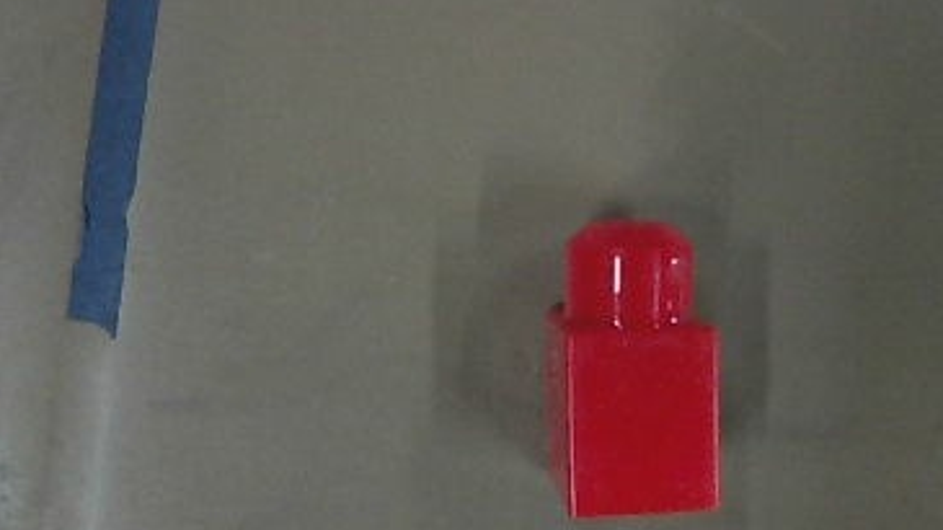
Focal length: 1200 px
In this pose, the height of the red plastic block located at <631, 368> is 33 mm.
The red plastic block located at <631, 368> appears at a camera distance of 235 mm.
